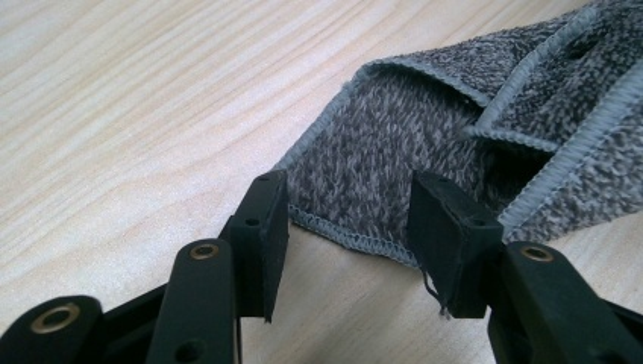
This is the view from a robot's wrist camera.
Estimate depth: the cloth near <395, 143>. Use a full sentence.
The cloth near <395, 143> is at a depth of 10.7 cm.

How far is point <398, 308> away from the cloth near <395, 143>? Use a full sentence.
Between point <398, 308> and the cloth near <395, 143>, the distance is 5.2 cm.

What distance separates point <203, 187> from the camera? Use a full sentence.
The z-distance from the camera to point <203, 187> is 11.9 cm.

